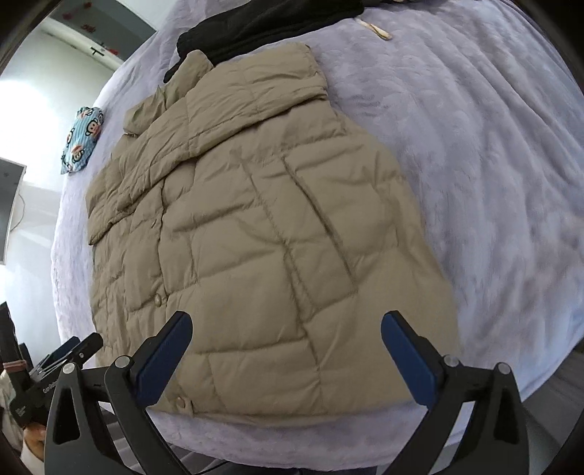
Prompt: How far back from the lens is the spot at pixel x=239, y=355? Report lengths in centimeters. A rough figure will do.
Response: 18 cm, roughly.

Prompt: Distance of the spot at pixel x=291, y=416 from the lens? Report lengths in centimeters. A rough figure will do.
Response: I'd estimate 16 cm.

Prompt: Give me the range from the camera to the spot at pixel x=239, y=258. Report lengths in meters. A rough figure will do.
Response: 0.19 m, roughly.

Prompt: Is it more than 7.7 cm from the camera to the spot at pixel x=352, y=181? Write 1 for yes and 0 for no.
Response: 1

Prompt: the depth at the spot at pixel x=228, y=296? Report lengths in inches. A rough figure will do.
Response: 7 in from the camera.

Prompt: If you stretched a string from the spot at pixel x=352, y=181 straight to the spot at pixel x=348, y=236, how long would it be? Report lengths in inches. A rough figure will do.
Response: Approximately 2 in.

